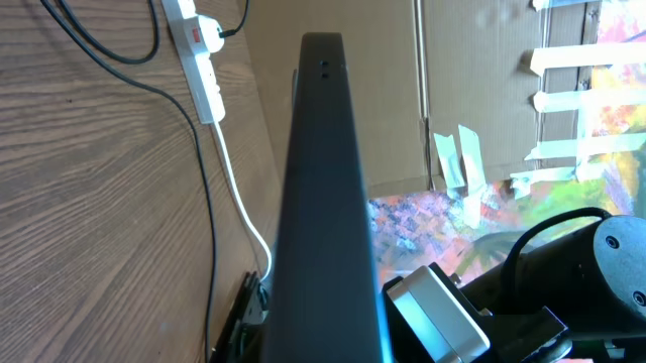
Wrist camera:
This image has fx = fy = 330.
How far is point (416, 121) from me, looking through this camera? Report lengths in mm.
915 mm
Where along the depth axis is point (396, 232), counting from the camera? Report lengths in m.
1.059 m
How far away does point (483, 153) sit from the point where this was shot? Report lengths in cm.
94.7 cm
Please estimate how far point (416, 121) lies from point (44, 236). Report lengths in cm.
84.7 cm
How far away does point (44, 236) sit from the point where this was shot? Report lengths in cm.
23.8 cm
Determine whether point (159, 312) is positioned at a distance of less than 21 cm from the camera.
no
